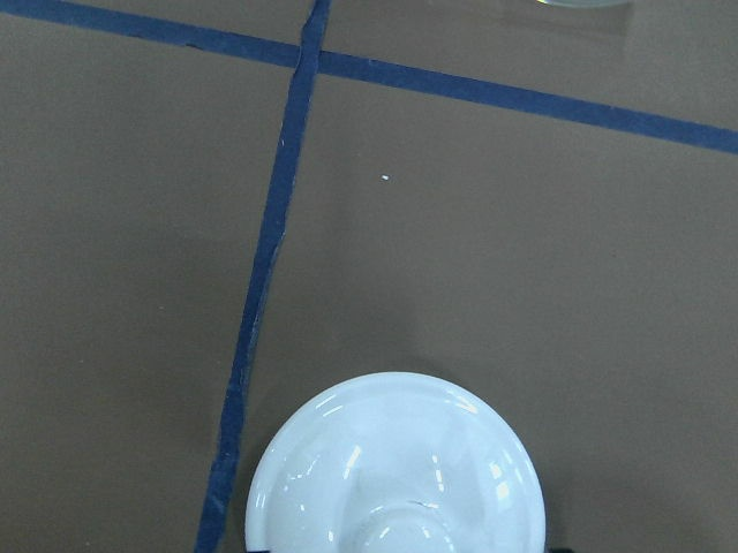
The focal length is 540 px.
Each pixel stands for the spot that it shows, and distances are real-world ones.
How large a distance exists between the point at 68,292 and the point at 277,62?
0.124 meters

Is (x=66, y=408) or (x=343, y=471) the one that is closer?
(x=343, y=471)

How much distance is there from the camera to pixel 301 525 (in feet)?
0.597

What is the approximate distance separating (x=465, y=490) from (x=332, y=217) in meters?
0.114

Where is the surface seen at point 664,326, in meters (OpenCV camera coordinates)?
(0.120, 0.019, 0.217)

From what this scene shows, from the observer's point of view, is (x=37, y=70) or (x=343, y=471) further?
(x=37, y=70)

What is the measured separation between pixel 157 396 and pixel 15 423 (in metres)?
0.055

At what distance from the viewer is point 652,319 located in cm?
21.7

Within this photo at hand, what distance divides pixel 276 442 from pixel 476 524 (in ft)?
0.247

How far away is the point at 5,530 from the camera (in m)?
0.202

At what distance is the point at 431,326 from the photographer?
214 mm

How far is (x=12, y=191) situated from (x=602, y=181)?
9.42 inches

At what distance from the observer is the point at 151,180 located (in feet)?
0.706

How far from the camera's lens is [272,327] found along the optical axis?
0.695 ft

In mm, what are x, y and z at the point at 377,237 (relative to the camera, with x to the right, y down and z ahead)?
(4, -17, 216)

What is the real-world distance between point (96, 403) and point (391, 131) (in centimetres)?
15.9

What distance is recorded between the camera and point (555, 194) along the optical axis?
220 millimetres

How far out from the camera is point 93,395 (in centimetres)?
20.7

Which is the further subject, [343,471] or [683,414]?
[683,414]

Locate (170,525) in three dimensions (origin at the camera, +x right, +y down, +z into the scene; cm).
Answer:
(-7.6, 9.5, 20.4)

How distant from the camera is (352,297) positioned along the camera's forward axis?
21.4cm
